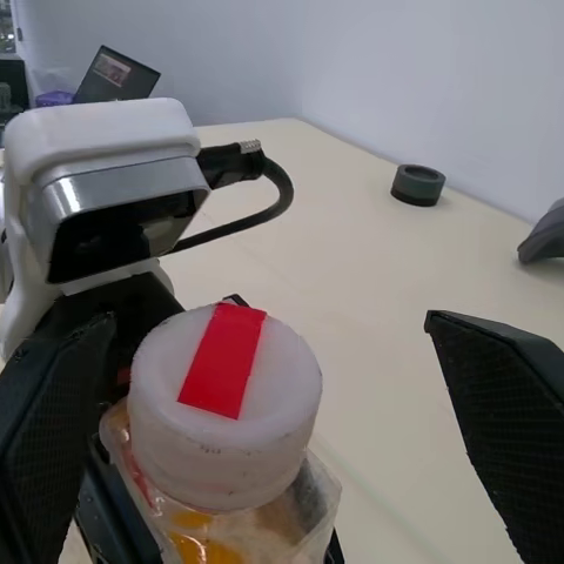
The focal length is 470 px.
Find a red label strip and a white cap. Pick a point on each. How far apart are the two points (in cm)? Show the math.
Red label strip: at (219, 375), depth ≈ 8.8 cm
White cap: at (219, 463), depth ≈ 8.0 cm
Gap in the image plane ≈ 1.4 cm
Depth gap = 8.8 − 8.0 = 0.8 cm
Distance = √(gap in the image plane² + depth gap²) = √(1.4² + 0.8²) = 1.6 cm
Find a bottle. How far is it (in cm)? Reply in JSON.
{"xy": [208, 435], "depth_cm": 7.9}
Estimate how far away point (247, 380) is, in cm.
8.8
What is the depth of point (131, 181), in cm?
10.5
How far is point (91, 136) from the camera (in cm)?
10.3
